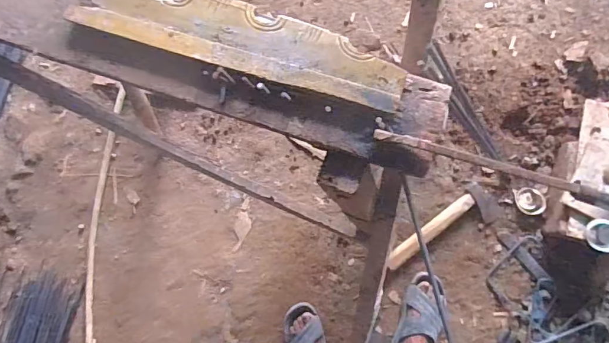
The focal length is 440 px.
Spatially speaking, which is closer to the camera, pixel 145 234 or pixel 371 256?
pixel 371 256

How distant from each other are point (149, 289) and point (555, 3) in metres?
1.57

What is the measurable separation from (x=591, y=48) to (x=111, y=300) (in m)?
1.66

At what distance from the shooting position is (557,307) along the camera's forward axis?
124.5 centimetres

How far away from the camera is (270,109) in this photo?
0.55 m

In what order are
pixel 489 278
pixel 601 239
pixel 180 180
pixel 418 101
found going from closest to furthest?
pixel 418 101, pixel 601 239, pixel 489 278, pixel 180 180

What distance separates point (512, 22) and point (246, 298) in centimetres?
117.4

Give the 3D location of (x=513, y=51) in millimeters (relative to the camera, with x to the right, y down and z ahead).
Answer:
(629, -361, 1266)

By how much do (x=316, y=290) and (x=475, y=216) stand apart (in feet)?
1.69

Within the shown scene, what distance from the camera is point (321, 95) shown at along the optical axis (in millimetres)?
518

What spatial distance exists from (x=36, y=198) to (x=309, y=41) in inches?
53.67

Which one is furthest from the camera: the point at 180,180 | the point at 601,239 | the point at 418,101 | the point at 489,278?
the point at 180,180

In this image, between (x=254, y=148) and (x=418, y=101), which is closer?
(x=418, y=101)

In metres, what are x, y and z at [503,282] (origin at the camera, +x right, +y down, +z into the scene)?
(0.580, 0.319, 1.283)

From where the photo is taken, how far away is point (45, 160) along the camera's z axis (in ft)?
4.86

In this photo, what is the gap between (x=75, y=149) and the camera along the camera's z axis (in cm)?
150.2

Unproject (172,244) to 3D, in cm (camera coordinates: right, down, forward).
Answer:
(-42.6, 23.1, 146.1)

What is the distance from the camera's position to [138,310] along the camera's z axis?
1.47 m

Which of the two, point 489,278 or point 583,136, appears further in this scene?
point 489,278

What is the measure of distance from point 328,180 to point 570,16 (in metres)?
1.19

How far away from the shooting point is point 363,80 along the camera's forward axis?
0.52 m

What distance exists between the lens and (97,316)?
1.47 metres

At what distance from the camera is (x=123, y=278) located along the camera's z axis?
147.3 cm
